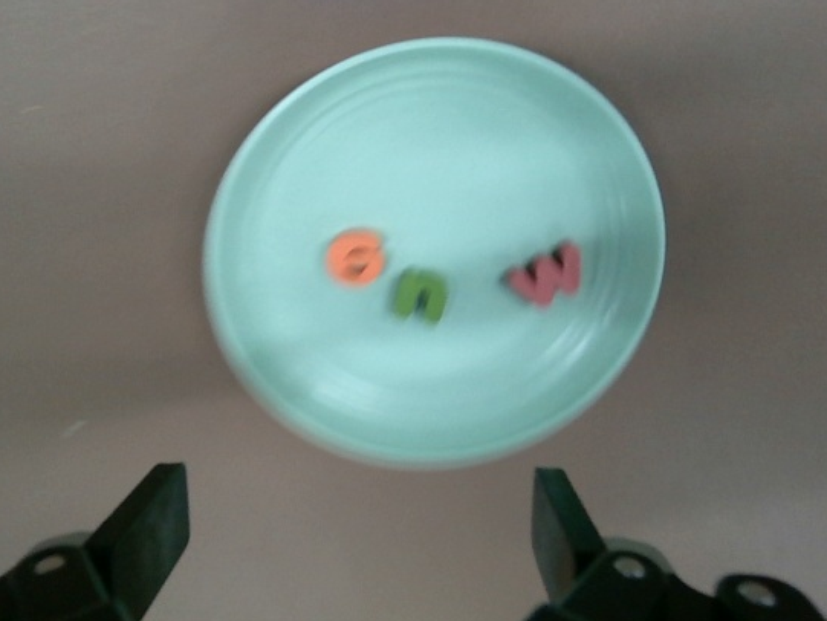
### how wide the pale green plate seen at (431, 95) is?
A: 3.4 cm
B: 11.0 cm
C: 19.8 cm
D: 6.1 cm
C

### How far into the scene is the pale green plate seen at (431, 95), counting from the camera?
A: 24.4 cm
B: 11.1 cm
A

